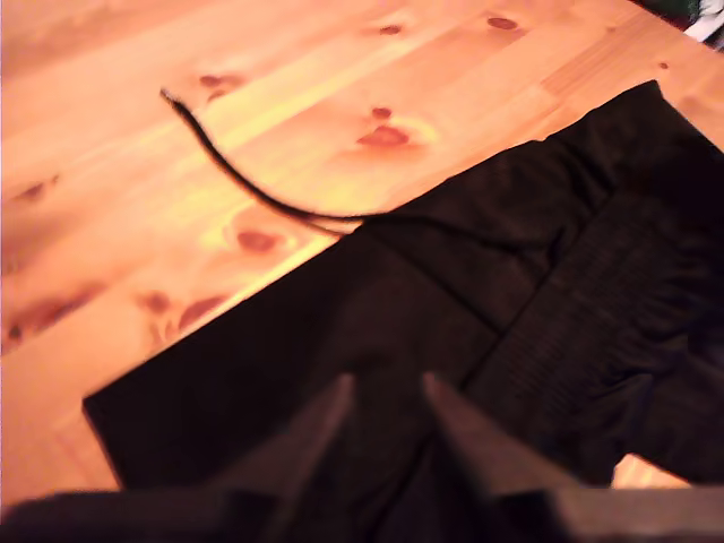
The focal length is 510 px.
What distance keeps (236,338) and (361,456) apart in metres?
0.091

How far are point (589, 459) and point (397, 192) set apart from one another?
20.2cm

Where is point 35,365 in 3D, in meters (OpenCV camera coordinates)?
(-0.172, 0.043, 0.261)

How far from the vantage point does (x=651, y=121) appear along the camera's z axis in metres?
0.392

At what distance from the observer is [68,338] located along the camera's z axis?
0.271 metres

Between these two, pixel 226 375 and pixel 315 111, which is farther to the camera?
pixel 315 111

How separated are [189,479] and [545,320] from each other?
0.211 meters

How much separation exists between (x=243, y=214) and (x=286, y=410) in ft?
0.442

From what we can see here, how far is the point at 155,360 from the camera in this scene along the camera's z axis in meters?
0.266

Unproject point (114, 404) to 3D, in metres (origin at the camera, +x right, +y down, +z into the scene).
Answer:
(-0.128, 0.060, 0.253)

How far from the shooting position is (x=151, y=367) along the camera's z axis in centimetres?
26.4

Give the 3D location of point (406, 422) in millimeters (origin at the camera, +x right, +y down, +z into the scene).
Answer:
(16, 73, 264)

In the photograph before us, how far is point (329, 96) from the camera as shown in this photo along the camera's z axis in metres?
0.398

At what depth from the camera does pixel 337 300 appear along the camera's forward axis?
0.296m

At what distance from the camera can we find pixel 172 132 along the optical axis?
35.7 centimetres

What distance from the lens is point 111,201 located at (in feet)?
1.051

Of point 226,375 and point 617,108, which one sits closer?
point 226,375

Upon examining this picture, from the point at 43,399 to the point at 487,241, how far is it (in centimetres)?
26.1

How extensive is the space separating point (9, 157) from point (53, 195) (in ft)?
0.150

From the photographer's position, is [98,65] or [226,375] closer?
[226,375]

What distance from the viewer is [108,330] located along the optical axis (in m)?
0.276
